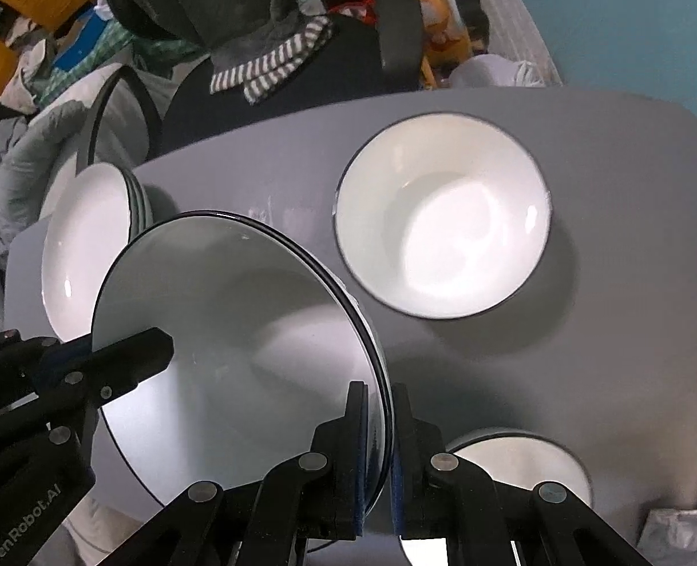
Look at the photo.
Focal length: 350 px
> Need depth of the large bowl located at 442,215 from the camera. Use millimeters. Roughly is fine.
216 mm
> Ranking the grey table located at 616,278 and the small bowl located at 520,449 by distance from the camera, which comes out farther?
The grey table
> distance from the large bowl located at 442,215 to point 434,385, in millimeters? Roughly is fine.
108 mm
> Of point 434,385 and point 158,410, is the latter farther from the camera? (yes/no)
No
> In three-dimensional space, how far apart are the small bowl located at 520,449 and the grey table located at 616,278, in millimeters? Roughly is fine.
135 mm
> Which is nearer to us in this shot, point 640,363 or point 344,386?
Point 344,386
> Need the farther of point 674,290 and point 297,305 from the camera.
Point 674,290
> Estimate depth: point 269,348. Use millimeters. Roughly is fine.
141 mm
